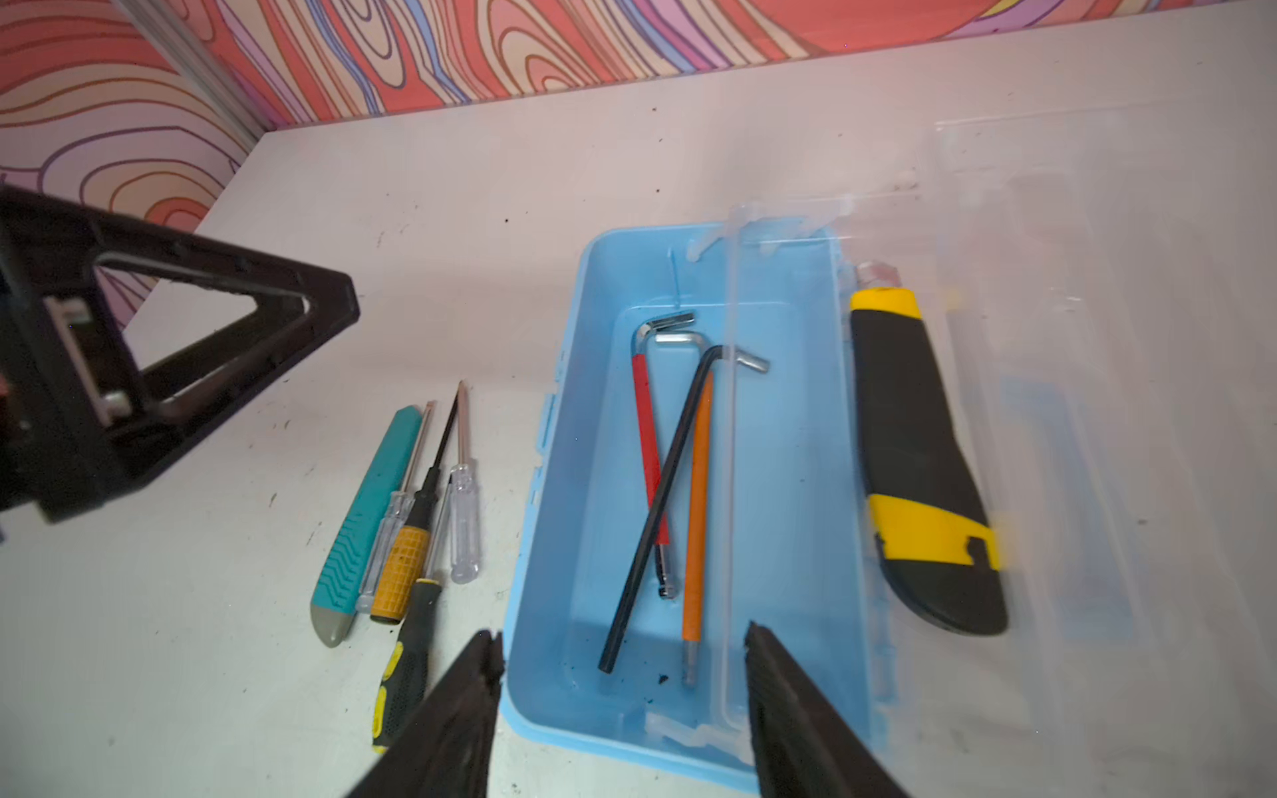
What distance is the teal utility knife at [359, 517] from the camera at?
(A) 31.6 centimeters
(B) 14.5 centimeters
A
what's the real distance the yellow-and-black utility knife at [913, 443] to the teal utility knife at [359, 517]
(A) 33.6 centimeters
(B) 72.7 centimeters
A
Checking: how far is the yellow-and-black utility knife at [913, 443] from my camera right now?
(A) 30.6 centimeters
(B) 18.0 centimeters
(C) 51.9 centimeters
B
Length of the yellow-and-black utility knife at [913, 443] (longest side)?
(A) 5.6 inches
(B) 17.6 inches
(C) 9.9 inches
A
